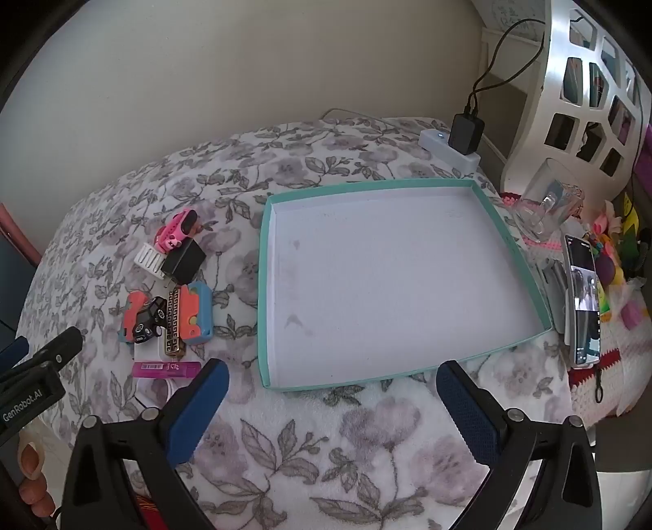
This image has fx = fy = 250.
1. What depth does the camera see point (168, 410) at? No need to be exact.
Approximately 6cm.
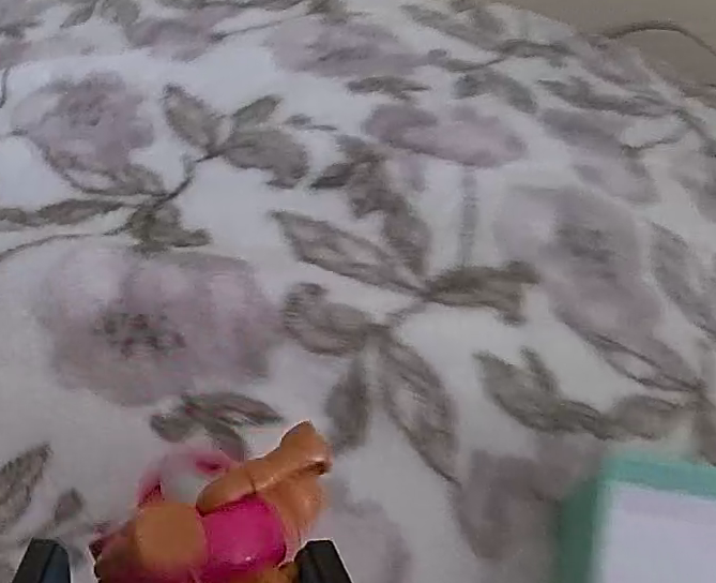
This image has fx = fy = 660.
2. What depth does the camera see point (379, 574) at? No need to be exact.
Approximately 16cm.
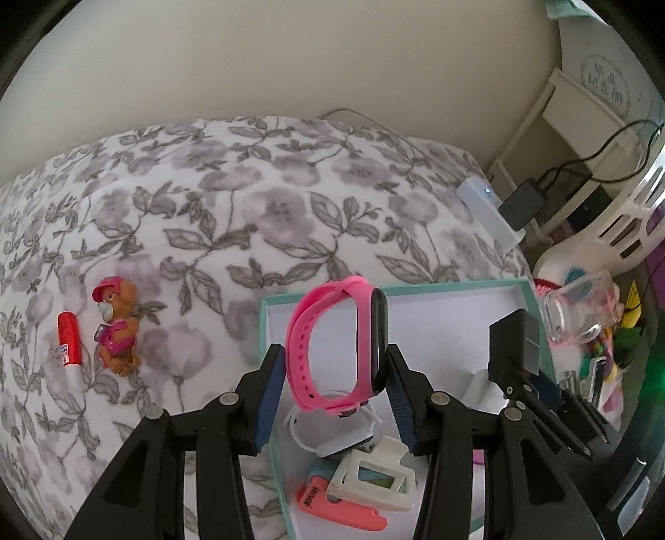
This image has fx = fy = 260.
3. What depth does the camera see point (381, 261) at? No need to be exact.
Approximately 24cm.
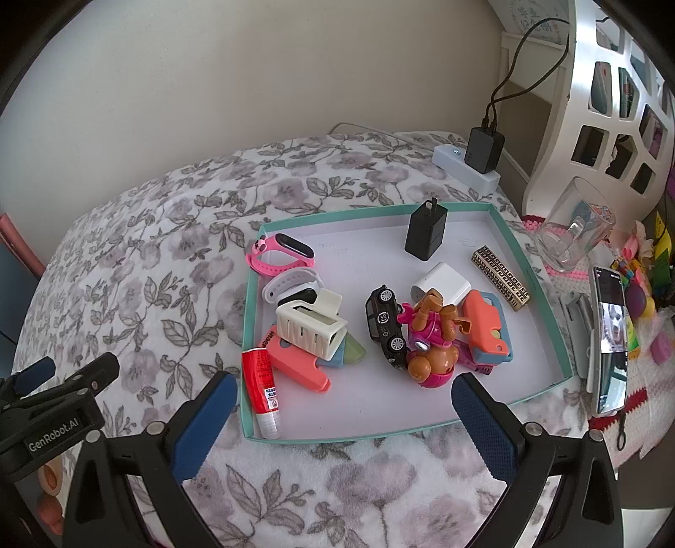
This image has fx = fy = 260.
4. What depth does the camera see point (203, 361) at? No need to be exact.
Approximately 23cm.
